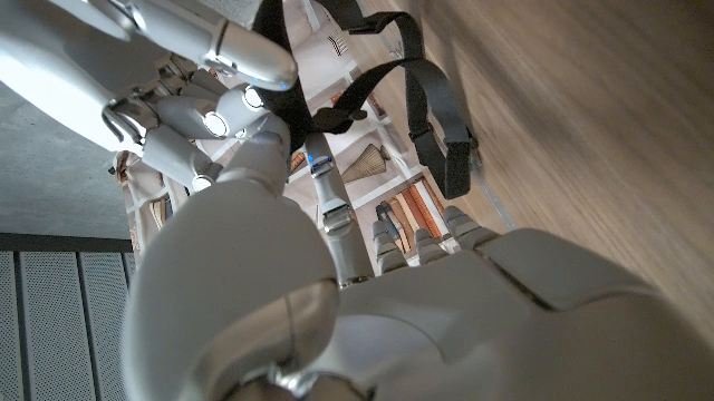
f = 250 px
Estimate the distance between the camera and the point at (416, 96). That's 29.2 centimetres.
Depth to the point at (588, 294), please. Depth: 5.2 centimetres.
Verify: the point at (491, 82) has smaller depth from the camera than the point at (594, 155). no
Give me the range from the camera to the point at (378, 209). The camera is 59.1 centimetres from the point at (378, 209).
